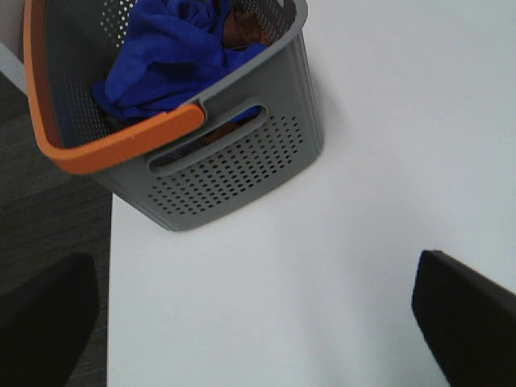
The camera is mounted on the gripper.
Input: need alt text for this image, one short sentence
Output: A grey and orange basket of blue and brown fabric on a white tabletop.
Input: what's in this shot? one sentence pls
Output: A grey perforated basket with an orange strip on its rim sits on a white surface, holding crumpled blue and brown cloth, with two dark gripper fingers at the bottom corners.
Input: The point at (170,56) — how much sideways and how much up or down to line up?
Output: 103 mm to the left and 34 mm up
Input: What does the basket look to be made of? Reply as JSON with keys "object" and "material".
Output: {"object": "basket", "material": "plastic"}
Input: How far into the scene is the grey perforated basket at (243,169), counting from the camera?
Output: 419 mm
